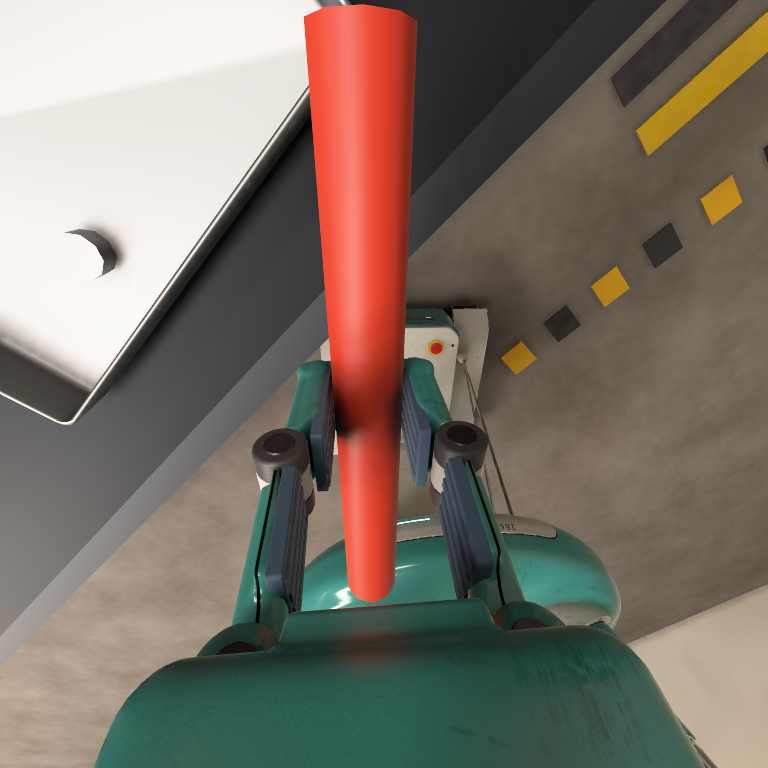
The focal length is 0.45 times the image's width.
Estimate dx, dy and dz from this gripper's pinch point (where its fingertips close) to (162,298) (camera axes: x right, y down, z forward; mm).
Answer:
(-140, -65, 105)

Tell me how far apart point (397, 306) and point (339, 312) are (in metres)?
0.017

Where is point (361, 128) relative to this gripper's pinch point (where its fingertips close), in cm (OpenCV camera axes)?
(0.1, -6.6, -5.3)

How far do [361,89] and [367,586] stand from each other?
193mm

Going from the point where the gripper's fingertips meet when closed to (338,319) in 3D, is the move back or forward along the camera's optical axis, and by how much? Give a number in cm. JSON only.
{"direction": "back", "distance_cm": 2.6}

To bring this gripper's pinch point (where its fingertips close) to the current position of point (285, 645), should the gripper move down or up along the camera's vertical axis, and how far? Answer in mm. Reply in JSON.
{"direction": "down", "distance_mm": 29}

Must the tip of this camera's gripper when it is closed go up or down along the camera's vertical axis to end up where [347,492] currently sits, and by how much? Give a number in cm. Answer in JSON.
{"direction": "down", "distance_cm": 3.6}

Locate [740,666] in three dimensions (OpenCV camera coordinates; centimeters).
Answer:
(211.6, 167.7, 216.9)

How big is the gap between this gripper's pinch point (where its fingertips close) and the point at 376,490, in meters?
0.035

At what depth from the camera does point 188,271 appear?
9.65 inches

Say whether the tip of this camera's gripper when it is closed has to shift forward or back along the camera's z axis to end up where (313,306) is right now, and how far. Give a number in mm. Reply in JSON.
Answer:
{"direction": "forward", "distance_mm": 161}

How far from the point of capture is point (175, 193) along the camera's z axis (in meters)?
0.246

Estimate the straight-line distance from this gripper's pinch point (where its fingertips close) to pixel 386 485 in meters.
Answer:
0.034

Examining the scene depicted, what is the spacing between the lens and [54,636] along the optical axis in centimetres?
204.6

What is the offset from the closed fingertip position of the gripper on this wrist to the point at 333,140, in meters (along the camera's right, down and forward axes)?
(-0.006, -0.065, -0.051)

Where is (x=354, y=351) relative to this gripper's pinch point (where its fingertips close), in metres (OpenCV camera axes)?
(-0.003, -0.019, -0.023)

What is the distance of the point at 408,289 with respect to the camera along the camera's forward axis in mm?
1161

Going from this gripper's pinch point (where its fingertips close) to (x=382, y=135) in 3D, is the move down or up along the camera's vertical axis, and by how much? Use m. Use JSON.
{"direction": "up", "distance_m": 0.066}

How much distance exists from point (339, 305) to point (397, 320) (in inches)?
0.72

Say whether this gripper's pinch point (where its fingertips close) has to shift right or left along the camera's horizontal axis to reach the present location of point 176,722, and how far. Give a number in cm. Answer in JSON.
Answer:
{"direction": "left", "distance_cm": 1.8}
